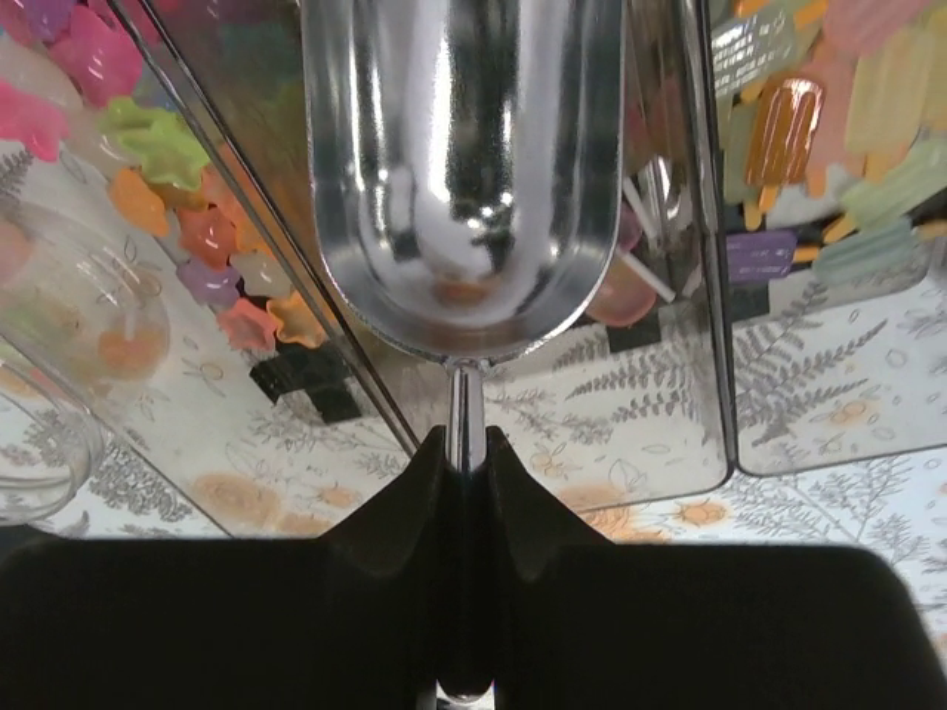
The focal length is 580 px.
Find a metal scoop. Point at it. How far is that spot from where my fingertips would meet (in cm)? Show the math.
Where the fingertips would meet: at (468, 436), depth ≈ 14.9 cm
Metal scoop: at (465, 117), depth ≈ 11.4 cm
Ahead = object depth - fingertip depth = 11.4 - 14.9 = -3.5 cm
Right of the fingertips ≈ 0.0 cm
Down from the fingertips ≈ -6.7 cm
Straight-line distance = √(ahead² + right² + down²) = √((-3.5)² + 0.0² + (-6.7)²) = 7.6 cm
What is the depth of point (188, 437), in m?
0.253
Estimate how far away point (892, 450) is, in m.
0.240
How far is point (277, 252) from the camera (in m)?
0.180
